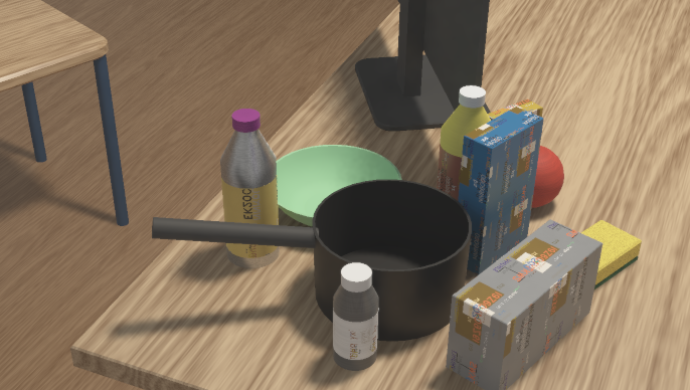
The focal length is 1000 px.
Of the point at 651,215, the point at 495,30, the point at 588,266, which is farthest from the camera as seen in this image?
the point at 495,30

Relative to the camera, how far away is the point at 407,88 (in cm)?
147.6

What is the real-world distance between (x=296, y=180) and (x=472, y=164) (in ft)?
0.918

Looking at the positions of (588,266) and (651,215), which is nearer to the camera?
(588,266)

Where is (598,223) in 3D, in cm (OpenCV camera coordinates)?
(30.0, 3.4, 118.3)

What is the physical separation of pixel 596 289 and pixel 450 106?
1.410 feet

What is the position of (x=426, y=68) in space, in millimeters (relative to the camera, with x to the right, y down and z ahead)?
(128, -196, 1560)

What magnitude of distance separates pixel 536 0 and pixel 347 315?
1022mm

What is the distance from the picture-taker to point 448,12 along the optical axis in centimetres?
129.4

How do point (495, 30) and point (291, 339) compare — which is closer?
point (291, 339)

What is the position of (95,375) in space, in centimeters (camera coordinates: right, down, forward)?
(-47.9, 34.6, 191.3)

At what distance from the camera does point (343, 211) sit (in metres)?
1.136

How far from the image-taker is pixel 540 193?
48.03 inches

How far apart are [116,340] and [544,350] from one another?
44.6 cm

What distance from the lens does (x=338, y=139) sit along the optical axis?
1.398 meters

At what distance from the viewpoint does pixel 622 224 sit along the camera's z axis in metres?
1.232

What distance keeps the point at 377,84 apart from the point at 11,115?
1577mm

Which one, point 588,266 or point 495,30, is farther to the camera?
point 495,30

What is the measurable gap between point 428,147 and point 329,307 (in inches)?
15.31

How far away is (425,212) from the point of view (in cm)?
114.3

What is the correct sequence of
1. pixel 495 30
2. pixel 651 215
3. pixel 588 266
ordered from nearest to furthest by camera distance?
pixel 588 266 → pixel 651 215 → pixel 495 30

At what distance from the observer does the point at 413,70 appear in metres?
1.461

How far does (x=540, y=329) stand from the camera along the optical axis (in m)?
0.999
